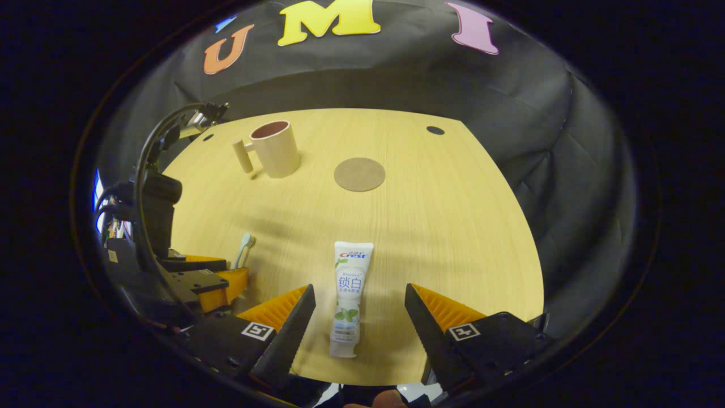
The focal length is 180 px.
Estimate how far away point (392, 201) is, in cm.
28.1
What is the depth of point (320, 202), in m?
0.279
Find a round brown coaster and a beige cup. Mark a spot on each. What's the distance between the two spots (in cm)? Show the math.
Round brown coaster: at (358, 171), depth ≈ 32.2 cm
Beige cup: at (273, 143), depth ≈ 25.1 cm
Gap across the image ≈ 14.5 cm
Depth gap = 32.2 - 25.1 = 7.1 cm
Total distance = sqrt(gap across the image^2 + depth gap^2) = sqrt(14.5^2 + 7.1^2) = 16.1 cm
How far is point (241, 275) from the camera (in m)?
0.171
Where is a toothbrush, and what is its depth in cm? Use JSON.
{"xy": [247, 239], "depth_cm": 22.3}
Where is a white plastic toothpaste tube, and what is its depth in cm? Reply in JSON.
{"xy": [353, 254], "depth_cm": 19.8}
